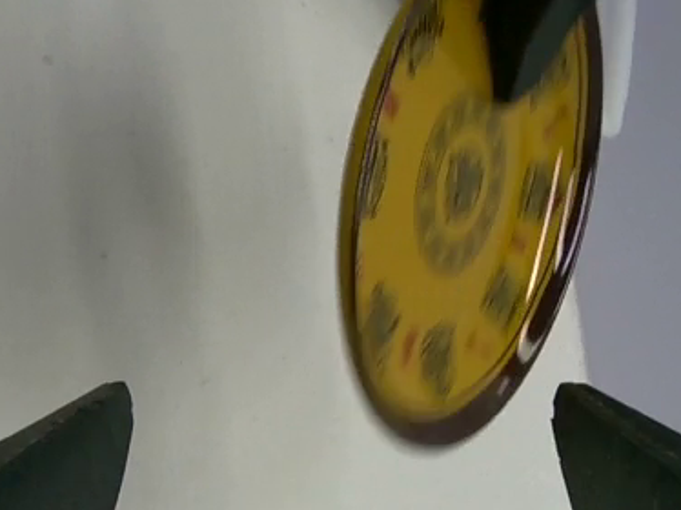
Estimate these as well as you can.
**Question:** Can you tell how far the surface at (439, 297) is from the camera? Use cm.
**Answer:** That's 22.9 cm.

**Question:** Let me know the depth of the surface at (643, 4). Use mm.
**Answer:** The depth is 678 mm.

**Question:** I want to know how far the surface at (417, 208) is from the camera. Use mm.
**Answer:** 206 mm, roughly.

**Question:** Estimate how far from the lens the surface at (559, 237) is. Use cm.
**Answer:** The depth is 26.2 cm.

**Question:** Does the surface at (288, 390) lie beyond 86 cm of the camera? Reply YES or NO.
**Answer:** NO

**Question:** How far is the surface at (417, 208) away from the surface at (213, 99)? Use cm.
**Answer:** 20.5 cm

